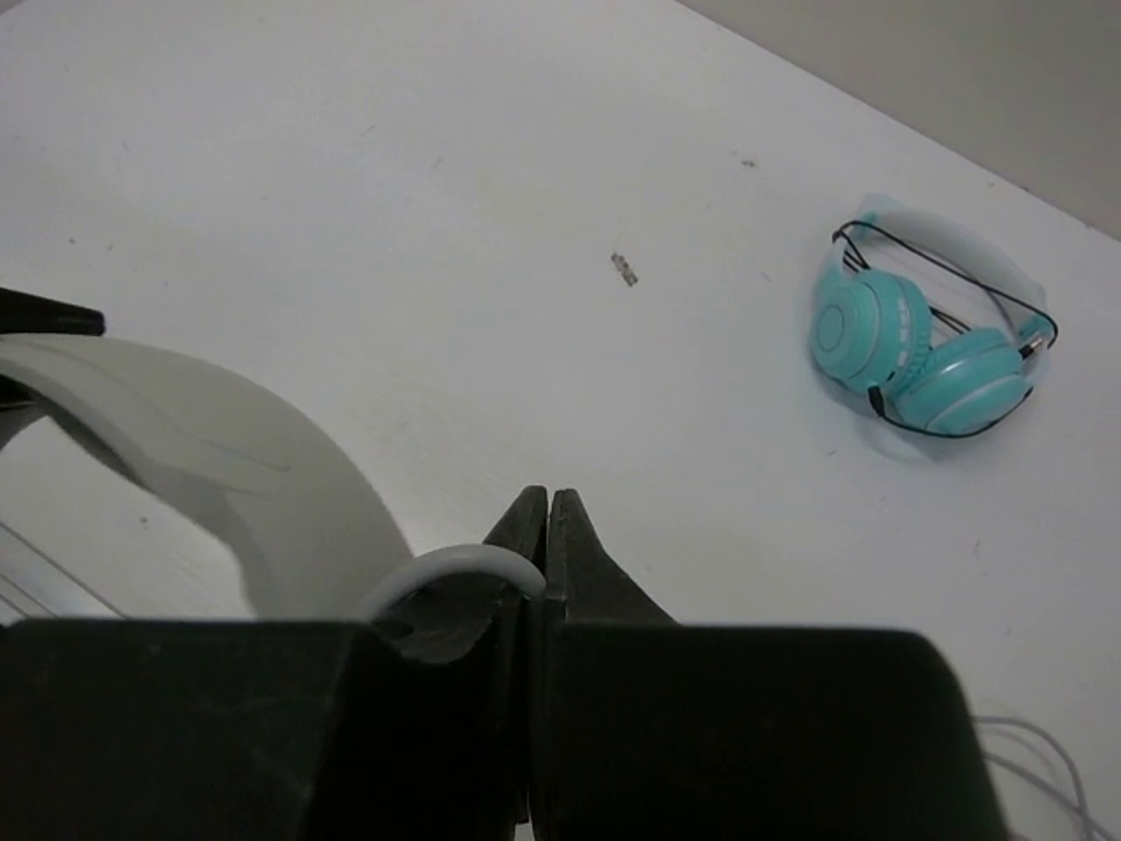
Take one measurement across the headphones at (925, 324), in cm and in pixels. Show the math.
Actual span: about 16.2 cm
Edge pixels: (827, 259), (1029, 393)
Span in the image = sqrt((1029 - 827)^2 + (393 - 259)^2) = 242 px
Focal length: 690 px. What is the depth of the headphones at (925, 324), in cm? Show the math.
Depth = focal length * actual span / span in the image = 690 * 16.2 / 242 = 46.2 cm
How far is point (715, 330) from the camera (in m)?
0.516
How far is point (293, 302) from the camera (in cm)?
48.0
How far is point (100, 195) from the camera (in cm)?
49.6
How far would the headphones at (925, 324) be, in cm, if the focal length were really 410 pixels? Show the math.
Depth = focal length * actual span / span in the image = 410 * 16.2 / 242 = 27.4 cm
